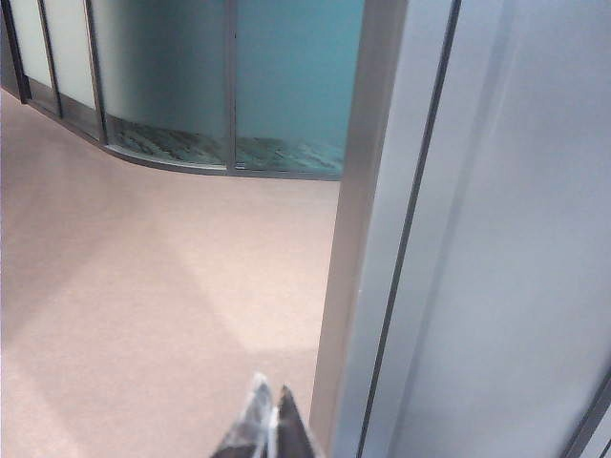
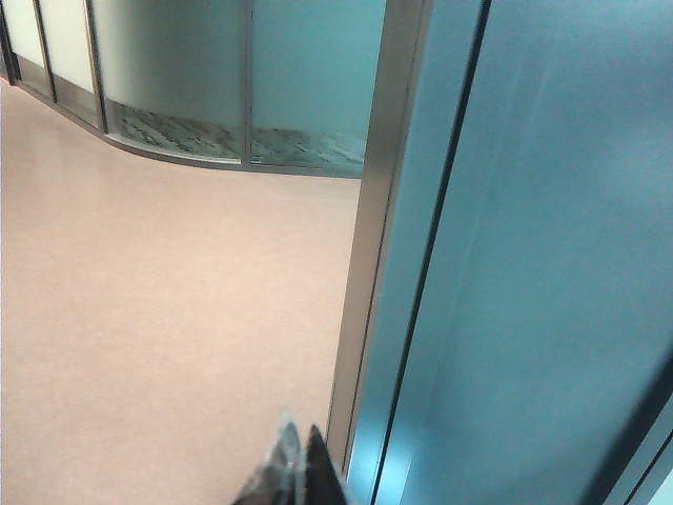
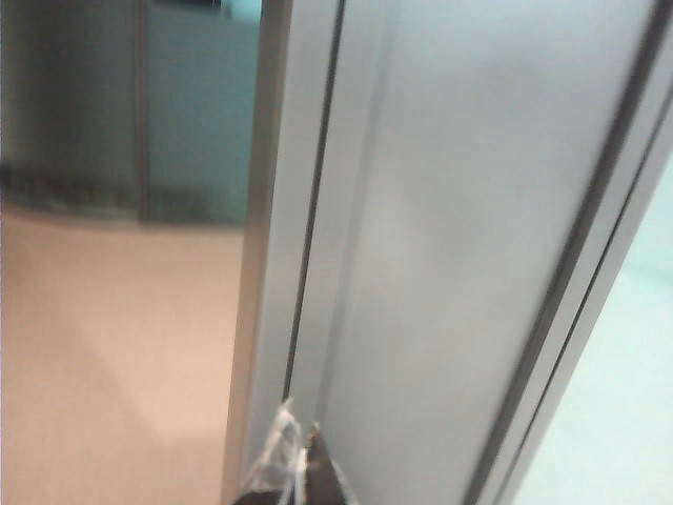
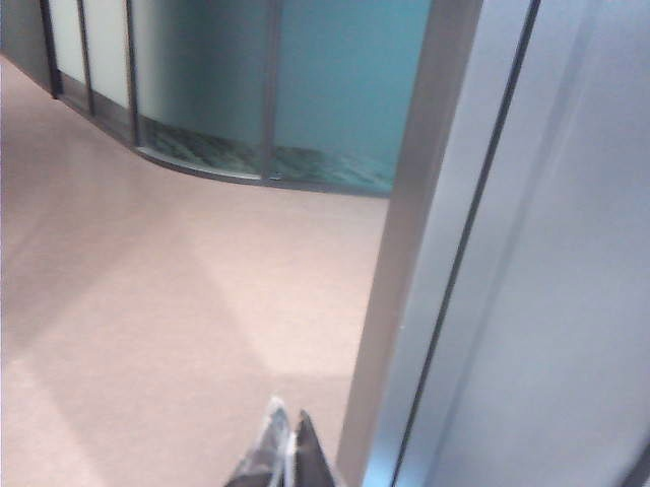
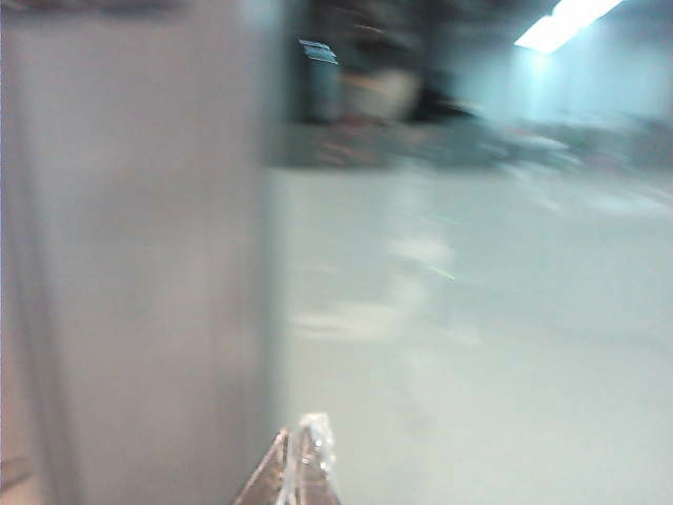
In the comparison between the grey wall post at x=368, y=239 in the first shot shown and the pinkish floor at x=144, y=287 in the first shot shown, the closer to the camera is the grey wall post.
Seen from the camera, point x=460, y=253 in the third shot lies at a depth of 14 in.
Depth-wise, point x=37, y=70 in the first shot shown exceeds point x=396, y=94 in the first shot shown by 95 in.
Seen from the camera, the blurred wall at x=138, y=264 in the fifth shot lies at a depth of 19 in.
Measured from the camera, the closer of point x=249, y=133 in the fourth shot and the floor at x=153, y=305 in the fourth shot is the floor at x=153, y=305 in the fourth shot.
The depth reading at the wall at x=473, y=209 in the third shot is 14 in.
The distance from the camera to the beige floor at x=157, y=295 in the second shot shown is 52 in.
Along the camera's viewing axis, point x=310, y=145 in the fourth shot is 86 in out.
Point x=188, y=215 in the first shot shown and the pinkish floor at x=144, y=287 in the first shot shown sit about 20 in from each other.
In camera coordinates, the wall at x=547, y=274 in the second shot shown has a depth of 12 in.
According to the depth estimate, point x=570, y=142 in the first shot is 11 in from the camera.
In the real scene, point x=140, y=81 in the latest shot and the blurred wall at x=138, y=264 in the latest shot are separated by 7 in, point to point.
